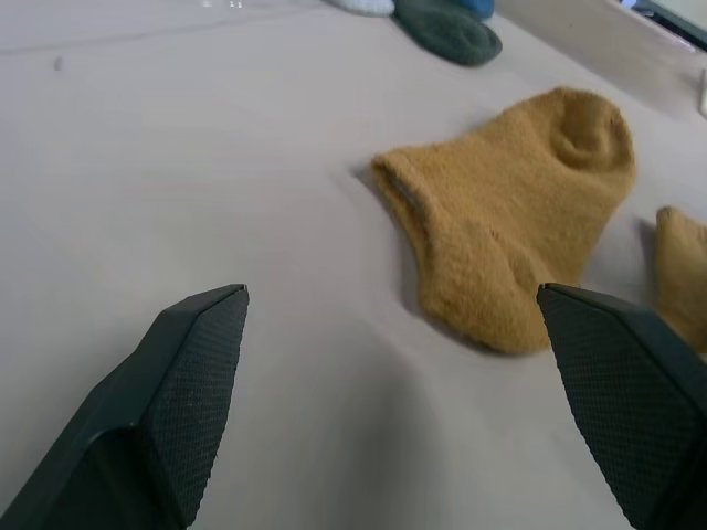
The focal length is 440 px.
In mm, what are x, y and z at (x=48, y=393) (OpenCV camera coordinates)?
(-63, 26, 89)

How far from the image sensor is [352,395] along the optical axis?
112mm

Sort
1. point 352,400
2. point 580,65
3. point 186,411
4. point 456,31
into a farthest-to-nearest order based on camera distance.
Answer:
point 580,65 → point 456,31 → point 352,400 → point 186,411

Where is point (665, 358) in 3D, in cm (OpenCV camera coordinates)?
(4.6, 1.3, 6.3)

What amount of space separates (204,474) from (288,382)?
0.123 ft

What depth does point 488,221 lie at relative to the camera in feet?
0.548

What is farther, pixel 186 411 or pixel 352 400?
pixel 352 400

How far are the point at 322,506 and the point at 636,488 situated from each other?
0.059m

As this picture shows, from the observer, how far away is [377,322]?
13.0 cm

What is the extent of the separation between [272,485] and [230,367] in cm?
2.7

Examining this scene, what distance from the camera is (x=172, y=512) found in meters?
0.063

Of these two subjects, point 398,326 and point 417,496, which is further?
point 398,326

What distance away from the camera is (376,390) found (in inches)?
4.54

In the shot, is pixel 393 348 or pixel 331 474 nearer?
pixel 331 474

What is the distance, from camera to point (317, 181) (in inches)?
6.40

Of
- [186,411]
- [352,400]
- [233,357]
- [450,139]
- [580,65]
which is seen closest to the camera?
[186,411]

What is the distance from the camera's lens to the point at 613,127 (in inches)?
8.60

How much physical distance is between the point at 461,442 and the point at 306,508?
0.044 m

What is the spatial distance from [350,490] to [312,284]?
0.190ft

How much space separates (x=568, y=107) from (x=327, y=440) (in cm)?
20.9

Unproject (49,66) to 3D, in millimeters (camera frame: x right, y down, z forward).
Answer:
(-108, -72, 155)

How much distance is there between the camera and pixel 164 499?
2.43 inches

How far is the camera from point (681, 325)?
0.170 m
